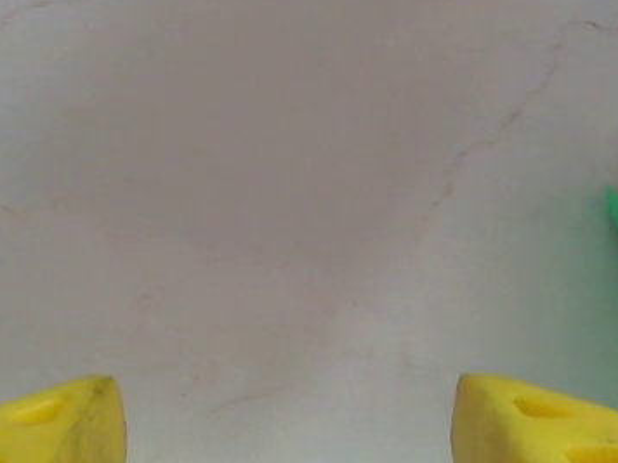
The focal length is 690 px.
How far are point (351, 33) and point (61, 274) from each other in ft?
0.529

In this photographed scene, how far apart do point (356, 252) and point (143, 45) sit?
4.52 inches

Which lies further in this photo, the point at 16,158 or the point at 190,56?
the point at 190,56

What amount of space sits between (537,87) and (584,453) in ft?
0.995

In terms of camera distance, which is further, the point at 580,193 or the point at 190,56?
the point at 580,193

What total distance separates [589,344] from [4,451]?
0.304 metres

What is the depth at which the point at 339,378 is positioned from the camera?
0.260 m

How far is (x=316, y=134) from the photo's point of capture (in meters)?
0.276

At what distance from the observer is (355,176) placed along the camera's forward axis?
28.2cm

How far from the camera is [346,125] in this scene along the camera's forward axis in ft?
0.934

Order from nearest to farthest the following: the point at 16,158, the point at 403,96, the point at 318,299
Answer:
the point at 16,158 → the point at 318,299 → the point at 403,96

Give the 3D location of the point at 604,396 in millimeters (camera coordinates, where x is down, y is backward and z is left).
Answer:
(74, -326, -135)

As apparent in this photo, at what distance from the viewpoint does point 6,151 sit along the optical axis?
8.48 inches

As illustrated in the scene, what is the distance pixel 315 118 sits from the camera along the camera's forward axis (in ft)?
0.910

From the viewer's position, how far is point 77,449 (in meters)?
0.078

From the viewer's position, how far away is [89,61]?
0.235 metres

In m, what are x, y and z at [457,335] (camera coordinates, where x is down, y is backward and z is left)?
(0.042, -0.292, -0.061)

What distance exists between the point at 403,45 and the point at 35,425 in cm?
26.5

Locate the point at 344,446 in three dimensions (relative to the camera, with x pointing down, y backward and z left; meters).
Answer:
(0.077, -0.256, -0.012)

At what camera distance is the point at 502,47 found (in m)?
0.341

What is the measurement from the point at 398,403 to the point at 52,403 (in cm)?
20.2

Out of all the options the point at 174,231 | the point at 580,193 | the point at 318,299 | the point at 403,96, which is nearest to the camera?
the point at 174,231

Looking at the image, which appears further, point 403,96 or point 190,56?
point 403,96
